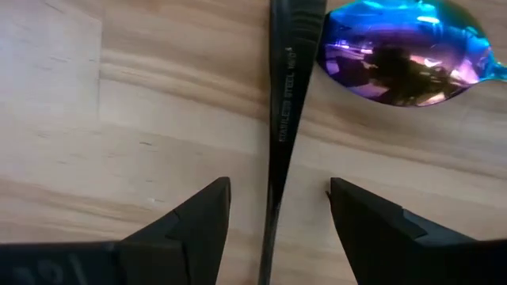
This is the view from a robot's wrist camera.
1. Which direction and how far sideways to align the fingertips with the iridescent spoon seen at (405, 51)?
3.7 cm right.
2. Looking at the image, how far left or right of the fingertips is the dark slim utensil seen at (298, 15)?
0.3 cm right.
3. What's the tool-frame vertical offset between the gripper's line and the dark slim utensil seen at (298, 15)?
6.5 cm up.
